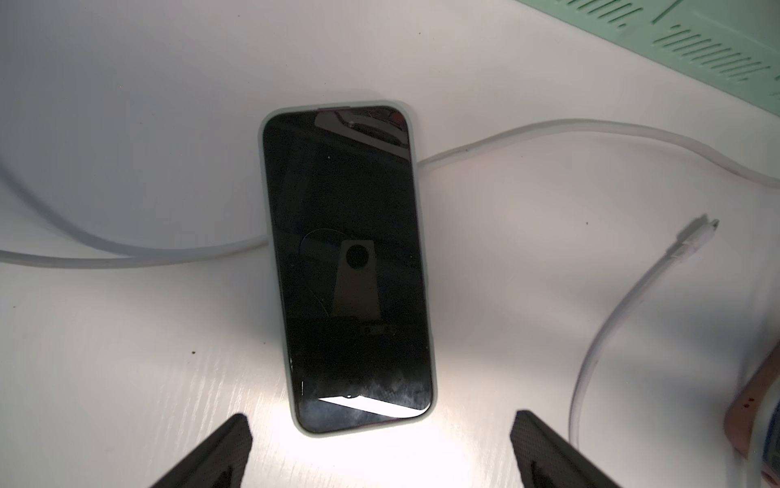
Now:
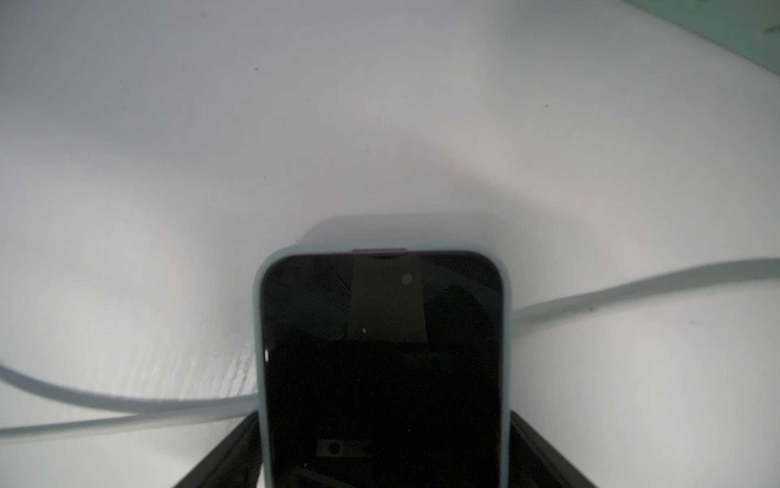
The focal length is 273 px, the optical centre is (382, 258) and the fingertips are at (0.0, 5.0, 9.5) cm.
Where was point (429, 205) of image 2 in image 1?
[359, 94]
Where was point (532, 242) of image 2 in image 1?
[424, 115]
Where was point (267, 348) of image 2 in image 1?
[268, 166]
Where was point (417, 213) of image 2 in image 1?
[352, 99]
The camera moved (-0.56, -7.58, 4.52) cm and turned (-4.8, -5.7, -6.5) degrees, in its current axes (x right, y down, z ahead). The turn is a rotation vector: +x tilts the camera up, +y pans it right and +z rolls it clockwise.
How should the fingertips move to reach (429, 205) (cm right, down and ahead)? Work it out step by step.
In image 1: (359, 94)
Lens distortion: small, but non-square pixels can throw off triangulation
Depth by eye ≈ 9.0 cm
Right of the camera ≈ 1.6 cm
Down from the camera ≈ -1.6 cm
From the fingertips = (right, down, depth) − fingertips = (1.6, -1.6, 9.0) − (0.0, 5.0, 9.5) = (1.6, -6.6, -0.5) cm
Between the fingers? no
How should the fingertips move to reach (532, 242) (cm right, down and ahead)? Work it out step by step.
In image 1: (424, 115)
Lens distortion: small, but non-square pixels can throw off triangulation
Depth by eye ≈ 9.2 cm
Right of the camera = (x − centre x) × depth ÷ focal length = (532 − 382) × 9.2 ÷ 273 = 5.1 cm
Down from the camera = (y − centre y) × depth ÷ focal length = (242 − 258) × 9.2 ÷ 273 = -0.5 cm
From the fingertips = (right, down, depth) − fingertips = (5.1, -0.5, 9.2) − (0.0, 5.0, 9.5) = (5.1, -5.5, -0.3) cm
Between the fingers? no
